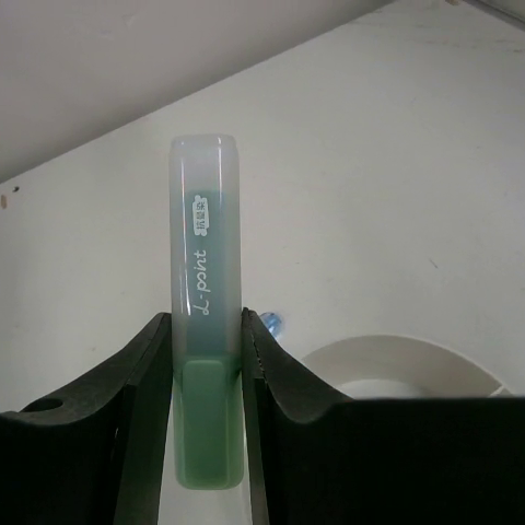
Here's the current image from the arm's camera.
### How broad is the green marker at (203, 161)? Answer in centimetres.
roughly 2.2 cm

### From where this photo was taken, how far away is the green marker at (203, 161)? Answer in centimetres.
roughly 14.0 cm

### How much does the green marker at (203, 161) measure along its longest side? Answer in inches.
roughly 4.4 in

